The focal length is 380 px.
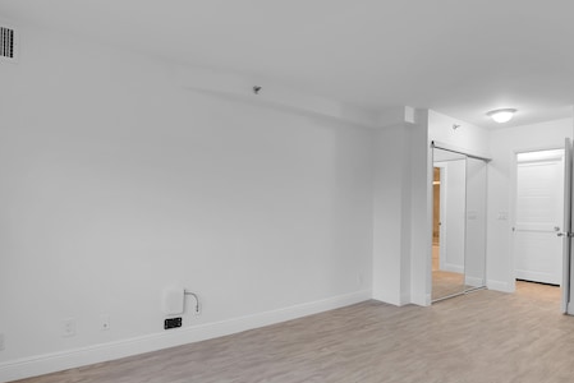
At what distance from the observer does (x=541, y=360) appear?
10.3 ft

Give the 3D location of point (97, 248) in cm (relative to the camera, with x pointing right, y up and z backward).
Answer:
(-154, -47, -302)

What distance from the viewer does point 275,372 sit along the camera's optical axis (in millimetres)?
2857

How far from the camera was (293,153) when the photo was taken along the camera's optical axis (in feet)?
14.5

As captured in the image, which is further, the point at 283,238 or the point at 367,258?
the point at 367,258

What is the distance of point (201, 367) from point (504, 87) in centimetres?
404

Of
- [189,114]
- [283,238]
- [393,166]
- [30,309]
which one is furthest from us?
[393,166]

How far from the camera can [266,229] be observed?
414cm

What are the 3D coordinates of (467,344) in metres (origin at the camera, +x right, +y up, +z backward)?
(1.71, -1.45, -3.50)

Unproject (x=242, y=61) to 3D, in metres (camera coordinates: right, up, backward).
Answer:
(-0.41, 1.17, -3.50)

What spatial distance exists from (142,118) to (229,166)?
95 centimetres

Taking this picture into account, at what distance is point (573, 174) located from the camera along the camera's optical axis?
4.68 meters

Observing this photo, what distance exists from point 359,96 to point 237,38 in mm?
1921

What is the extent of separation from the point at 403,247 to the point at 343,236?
802 millimetres

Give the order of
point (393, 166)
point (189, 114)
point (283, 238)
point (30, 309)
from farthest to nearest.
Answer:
point (393, 166) → point (283, 238) → point (189, 114) → point (30, 309)

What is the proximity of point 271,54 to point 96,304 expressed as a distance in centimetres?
256

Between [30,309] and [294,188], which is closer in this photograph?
[30,309]

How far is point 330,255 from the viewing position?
4.73 metres

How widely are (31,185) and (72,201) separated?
0.29 meters

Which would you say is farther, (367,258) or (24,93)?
(367,258)

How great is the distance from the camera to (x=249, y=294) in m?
3.95

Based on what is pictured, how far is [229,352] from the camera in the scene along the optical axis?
3243mm

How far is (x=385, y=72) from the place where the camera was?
3.72 metres
